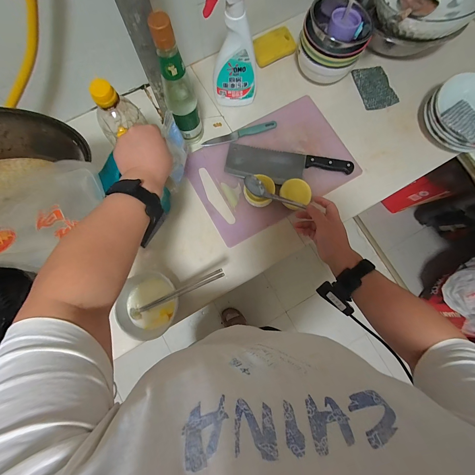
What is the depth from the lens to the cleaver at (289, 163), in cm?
56.6
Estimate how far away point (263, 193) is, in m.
0.510
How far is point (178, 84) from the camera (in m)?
0.441
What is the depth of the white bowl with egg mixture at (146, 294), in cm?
49.7
